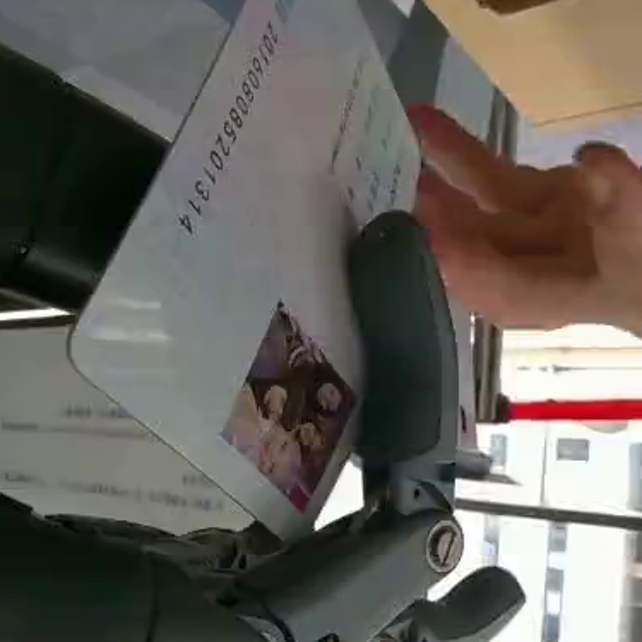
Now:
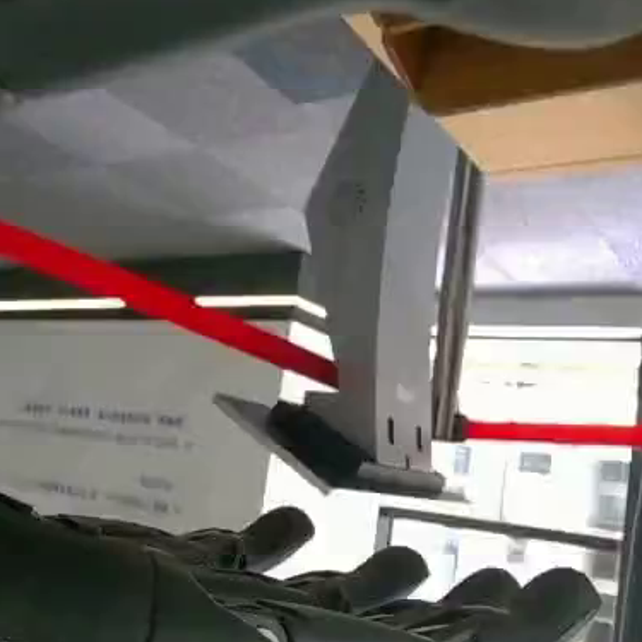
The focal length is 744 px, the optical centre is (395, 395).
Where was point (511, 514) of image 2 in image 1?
[552, 499]
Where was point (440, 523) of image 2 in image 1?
[481, 510]
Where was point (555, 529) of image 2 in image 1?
[600, 513]
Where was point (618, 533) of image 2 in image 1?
out of view
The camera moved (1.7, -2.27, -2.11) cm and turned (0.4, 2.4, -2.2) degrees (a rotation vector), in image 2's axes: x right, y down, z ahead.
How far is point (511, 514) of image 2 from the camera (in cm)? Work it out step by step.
In image 1: (552, 499)
Lens distortion: small
With the camera's turn undone = (552, 499) rotated by (-0.4, -2.4, 2.2) degrees = (516, 509)
Disparity in x = 516 - 511 = 5 px, too small to triangulate
Depth by eye ≈ 366.2 cm
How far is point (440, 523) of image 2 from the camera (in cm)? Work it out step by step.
In image 1: (481, 510)
Lens distortion: small
With the camera's turn undone = (481, 510) rotated by (-0.4, -2.4, 2.2) degrees = (445, 517)
Disparity in y = 517 - 523 = -6 px, too small to triangulate
Depth by eye ≈ 380.7 cm
